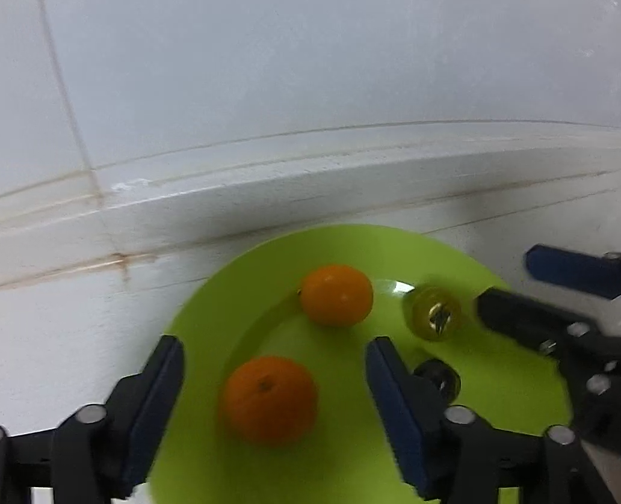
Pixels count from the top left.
Measured in 3D, the distance from the surface at (x=87, y=183) to the surface at (x=538, y=174) is 37.1 centimeters.
Measured in 3D, the distance from the surface at (x=498, y=139) to the surface at (x=34, y=326) is 35.9 centimeters.
Measured in 3D, the distance from the surface at (x=488, y=35) to the surface at (x=171, y=443) is 28.9 centimeters.
In this photo, of the surface at (x=34, y=326) and the surface at (x=538, y=174), the more distant one is the surface at (x=538, y=174).
Looking through the camera, the surface at (x=87, y=183) is about 18.0 centimeters away.
Seen from the camera, the surface at (x=171, y=443) lies at a depth of 13.5 centimeters.
The surface at (x=188, y=101) sits 16.9 centimeters from the camera.
